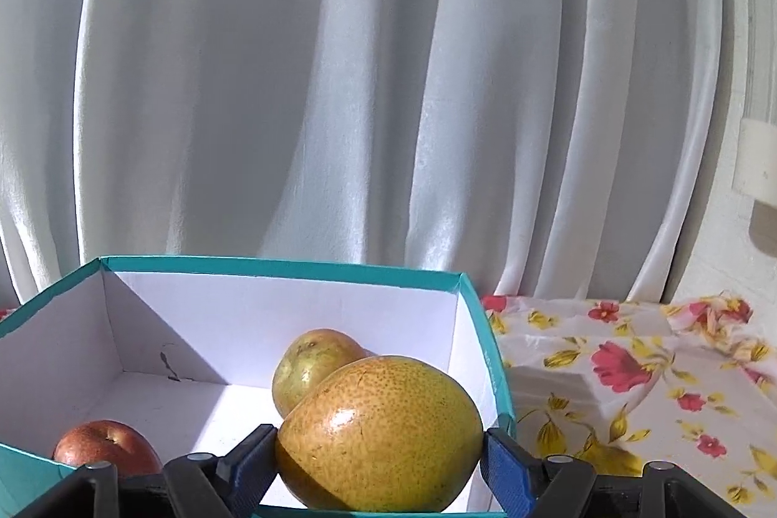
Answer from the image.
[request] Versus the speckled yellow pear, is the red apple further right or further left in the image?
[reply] left
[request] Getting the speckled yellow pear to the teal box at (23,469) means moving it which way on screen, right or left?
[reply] left
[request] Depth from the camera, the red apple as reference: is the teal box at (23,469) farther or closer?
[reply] closer
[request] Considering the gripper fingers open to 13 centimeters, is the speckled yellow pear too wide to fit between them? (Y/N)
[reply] N
